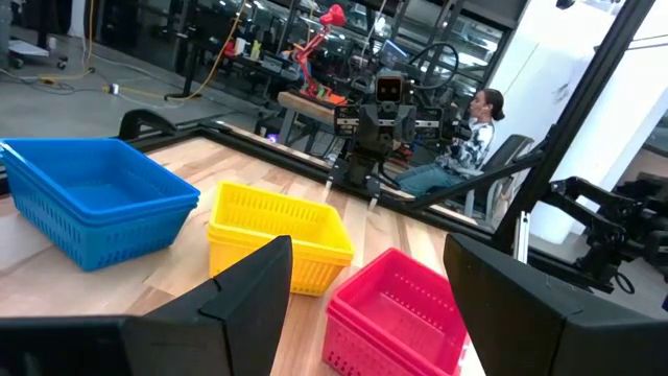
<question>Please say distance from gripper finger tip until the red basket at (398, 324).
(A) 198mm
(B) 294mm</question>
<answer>B</answer>
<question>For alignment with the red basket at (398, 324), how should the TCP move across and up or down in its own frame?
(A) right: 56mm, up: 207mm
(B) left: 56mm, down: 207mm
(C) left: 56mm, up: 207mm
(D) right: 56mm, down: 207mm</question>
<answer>D</answer>
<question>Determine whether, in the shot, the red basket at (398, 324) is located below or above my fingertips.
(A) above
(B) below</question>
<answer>B</answer>
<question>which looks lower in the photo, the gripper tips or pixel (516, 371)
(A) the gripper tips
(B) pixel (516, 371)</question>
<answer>B</answer>
